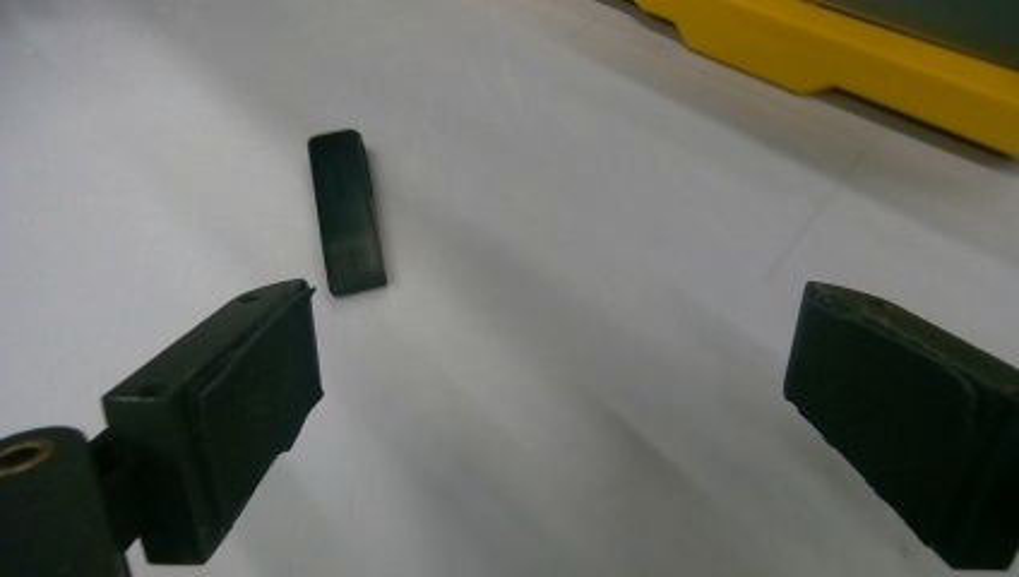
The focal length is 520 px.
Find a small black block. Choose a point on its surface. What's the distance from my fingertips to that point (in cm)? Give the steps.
Where the fingertips would meet: at (549, 318), depth: about 11.2 cm
Small black block: at (347, 210), depth: about 15.6 cm
Ahead = object depth - fingertip depth = 15.6 - 11.2 = 4.4 cm
Right of the fingertips: about -5.7 cm
Down from the fingertips: about -3.0 cm
Total distance = sqrt(ahead^2 + right^2 + down^2) = sqrt(4.4^2 + (-5.7)^2 + (-3.0)^2) = 7.8 cm
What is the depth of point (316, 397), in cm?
9.4
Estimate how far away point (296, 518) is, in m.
0.12
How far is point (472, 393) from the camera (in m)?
0.13
